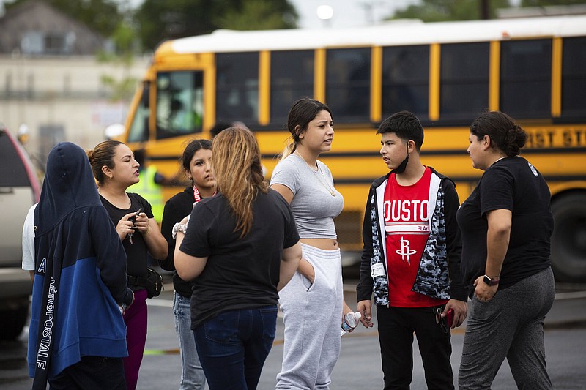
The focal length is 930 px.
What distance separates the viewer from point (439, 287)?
5.03m

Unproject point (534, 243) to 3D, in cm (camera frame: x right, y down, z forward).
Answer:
(121, 24, 467)

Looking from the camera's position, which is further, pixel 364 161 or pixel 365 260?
pixel 364 161

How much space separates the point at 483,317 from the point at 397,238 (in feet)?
2.25

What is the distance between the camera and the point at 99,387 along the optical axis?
4344 millimetres

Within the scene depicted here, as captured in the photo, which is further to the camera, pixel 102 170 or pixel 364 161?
pixel 364 161

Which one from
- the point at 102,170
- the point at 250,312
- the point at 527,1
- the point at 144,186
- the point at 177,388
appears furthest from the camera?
the point at 527,1

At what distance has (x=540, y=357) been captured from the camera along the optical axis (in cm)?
479

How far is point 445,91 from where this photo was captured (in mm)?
13445

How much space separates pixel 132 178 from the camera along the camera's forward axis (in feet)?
16.7

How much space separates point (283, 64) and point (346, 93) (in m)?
1.06

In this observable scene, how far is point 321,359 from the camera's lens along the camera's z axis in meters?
5.13

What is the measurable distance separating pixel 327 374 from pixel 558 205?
28.3ft

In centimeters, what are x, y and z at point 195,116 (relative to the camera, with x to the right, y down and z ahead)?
(-153, -123, 1457)

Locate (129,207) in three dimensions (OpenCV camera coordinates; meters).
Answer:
(-0.90, 0.07, 5.12)

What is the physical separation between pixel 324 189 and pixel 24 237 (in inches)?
63.7

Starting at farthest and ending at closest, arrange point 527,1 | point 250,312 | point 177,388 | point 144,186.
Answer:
point 527,1 > point 144,186 > point 177,388 > point 250,312

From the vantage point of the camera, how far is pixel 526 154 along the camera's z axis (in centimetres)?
1291

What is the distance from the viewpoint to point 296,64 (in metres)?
14.0

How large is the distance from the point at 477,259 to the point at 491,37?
9099mm

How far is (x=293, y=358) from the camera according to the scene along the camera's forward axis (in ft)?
16.5

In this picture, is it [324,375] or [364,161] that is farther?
[364,161]

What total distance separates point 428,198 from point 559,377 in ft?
8.78
